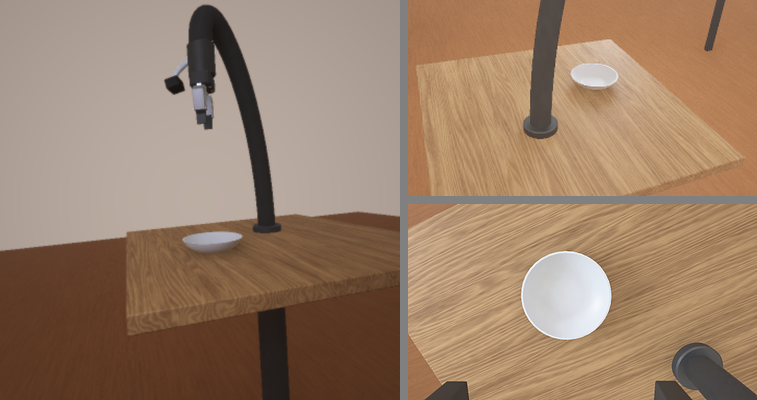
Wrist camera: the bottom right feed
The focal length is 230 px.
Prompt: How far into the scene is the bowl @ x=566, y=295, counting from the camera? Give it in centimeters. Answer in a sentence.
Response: In camera coordinates, the bowl @ x=566, y=295 has a depth of 40.3 cm.

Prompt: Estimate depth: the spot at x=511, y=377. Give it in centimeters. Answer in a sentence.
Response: In this image, the depth of the spot at x=511, y=377 is roughly 43.6 cm.

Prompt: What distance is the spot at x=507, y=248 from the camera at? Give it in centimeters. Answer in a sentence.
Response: The range from the camera to the spot at x=507, y=248 is 38.8 cm.

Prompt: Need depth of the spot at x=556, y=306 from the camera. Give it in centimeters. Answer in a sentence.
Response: The camera is separated from the spot at x=556, y=306 by 40.6 cm.

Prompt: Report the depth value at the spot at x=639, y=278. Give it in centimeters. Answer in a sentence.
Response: Measured from the camera, the spot at x=639, y=278 is 40.5 cm away.

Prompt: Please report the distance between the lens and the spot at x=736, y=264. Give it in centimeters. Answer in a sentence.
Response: Measured from the camera, the spot at x=736, y=264 is 40.5 cm away.

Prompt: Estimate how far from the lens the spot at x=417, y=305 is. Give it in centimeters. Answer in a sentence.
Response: In camera coordinates, the spot at x=417, y=305 has a depth of 40.2 cm.

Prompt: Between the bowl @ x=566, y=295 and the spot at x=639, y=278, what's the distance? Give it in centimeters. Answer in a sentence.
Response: The vector from the bowl @ x=566, y=295 to the spot at x=639, y=278 has a length of 13.3 cm.

